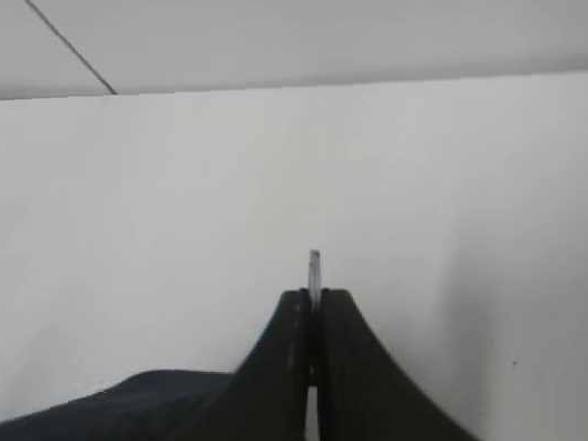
how far between the surface at (547, 60) and the surface at (330, 319)
Answer: 289 millimetres
Find which of the surface at (330, 319) and the surface at (33, 378) lies farther from the camera.
Answer: the surface at (33, 378)
Depth to the surface at (423, 290), please.
Answer: 273 millimetres
Camera-to-surface at (194, 360) range?
Answer: 307 millimetres
Is the distance from the camera to the surface at (547, 60) greater than the distance to the surface at (492, 216)? Reply YES or NO.
Answer: YES
How far is the surface at (492, 216) located from the surface at (194, 360)?
Answer: 179 millimetres
The surface at (332, 88) is how far from the camera?
Answer: 377 millimetres
